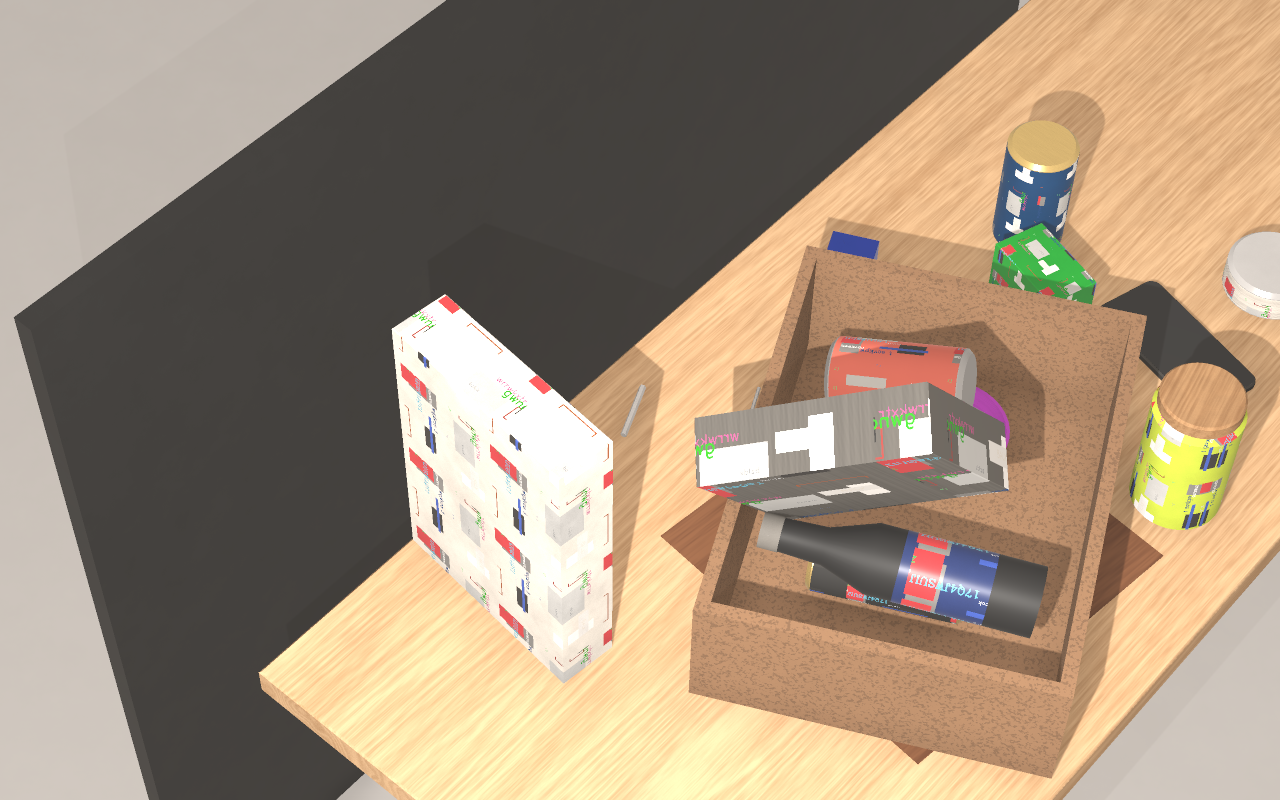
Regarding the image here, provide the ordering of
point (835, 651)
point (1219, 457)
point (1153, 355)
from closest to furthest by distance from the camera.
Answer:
point (835, 651) < point (1219, 457) < point (1153, 355)

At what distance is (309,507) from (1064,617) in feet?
2.405

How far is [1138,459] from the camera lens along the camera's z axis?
2.150 m

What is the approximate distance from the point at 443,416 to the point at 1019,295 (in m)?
0.540

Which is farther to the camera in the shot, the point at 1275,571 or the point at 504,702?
the point at 1275,571

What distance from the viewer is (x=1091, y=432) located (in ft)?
7.324

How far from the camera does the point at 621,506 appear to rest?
2179mm

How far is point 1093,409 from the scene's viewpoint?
7.378 feet

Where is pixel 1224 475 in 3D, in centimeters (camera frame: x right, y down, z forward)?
(49.2, 6.4, 211.9)

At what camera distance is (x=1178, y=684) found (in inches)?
114.06

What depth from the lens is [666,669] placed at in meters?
2.076

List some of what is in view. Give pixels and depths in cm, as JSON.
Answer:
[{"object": "can", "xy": [898, 367], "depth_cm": 216.5}]

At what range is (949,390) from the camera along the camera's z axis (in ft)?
7.049

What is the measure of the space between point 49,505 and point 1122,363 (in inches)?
56.47

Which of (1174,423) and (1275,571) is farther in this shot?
(1275,571)

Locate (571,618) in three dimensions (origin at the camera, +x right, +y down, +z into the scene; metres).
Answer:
(-0.054, 0.174, 2.002)

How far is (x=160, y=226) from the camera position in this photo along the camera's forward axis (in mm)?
1987

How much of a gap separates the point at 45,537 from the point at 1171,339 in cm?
140.9
